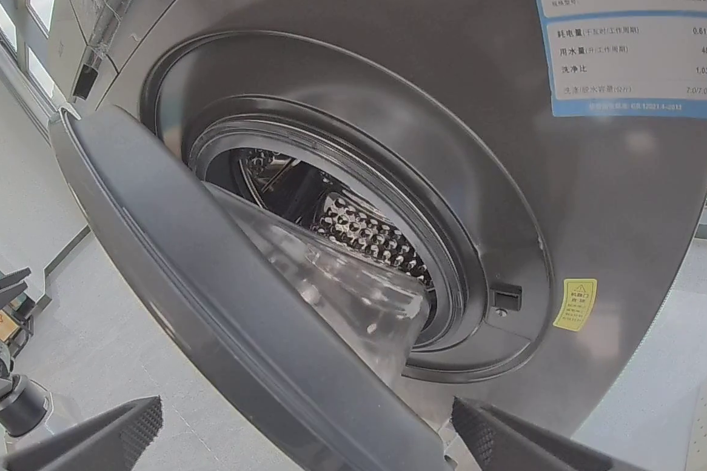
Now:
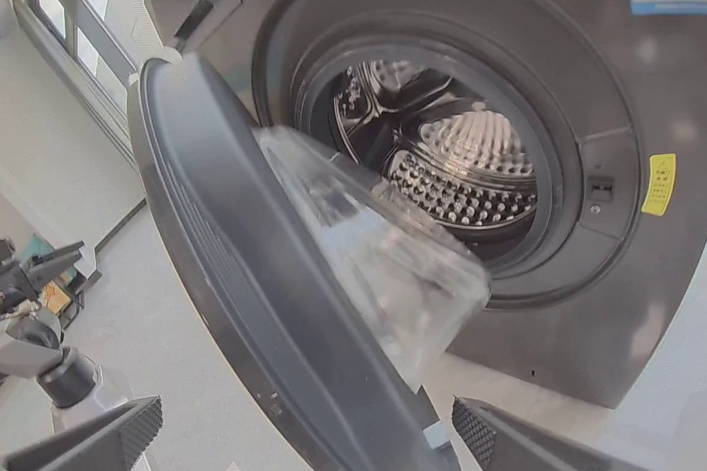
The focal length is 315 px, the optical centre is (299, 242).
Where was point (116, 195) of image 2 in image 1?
[64, 217]
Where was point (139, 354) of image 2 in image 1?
[86, 388]
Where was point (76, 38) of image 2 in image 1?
[26, 53]
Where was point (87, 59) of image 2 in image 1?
[37, 74]
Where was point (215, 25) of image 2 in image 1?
[104, 89]
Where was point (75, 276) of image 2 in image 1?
[24, 301]
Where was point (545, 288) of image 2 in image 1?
[459, 366]
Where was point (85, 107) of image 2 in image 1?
[35, 124]
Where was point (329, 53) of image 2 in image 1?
[207, 132]
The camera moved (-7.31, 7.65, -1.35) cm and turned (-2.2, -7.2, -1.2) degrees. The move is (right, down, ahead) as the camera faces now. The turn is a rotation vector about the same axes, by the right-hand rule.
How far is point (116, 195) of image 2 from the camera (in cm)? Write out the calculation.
In image 1: (64, 217)
Lens distortion: too large to triangulate
Depth by eye ≈ 325.4 cm
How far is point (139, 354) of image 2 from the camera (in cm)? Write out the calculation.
In image 1: (86, 388)
Lens distortion: too large to triangulate
Depth by eye ≈ 134.1 cm
